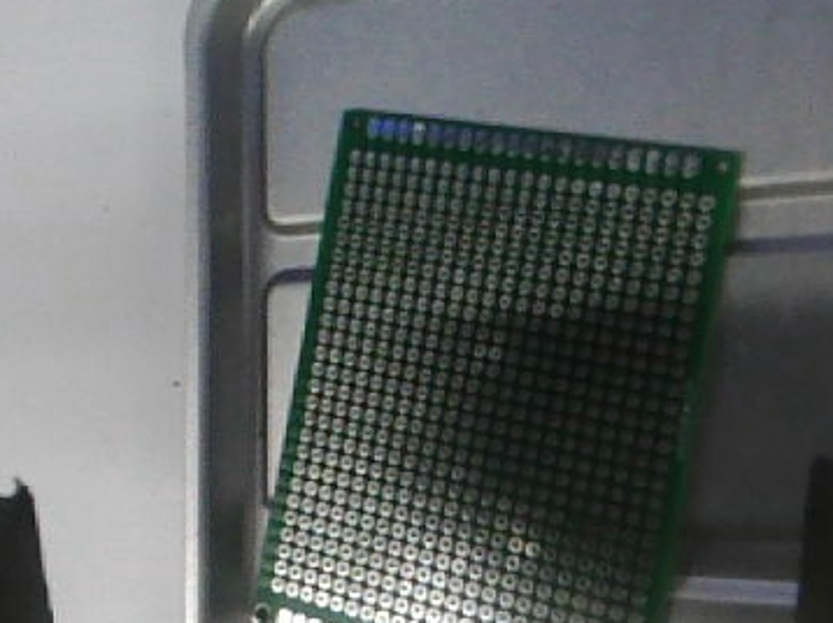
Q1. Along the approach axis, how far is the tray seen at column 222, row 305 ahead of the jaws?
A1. 0.070 m

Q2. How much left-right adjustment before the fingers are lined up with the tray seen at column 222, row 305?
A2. 0.032 m left

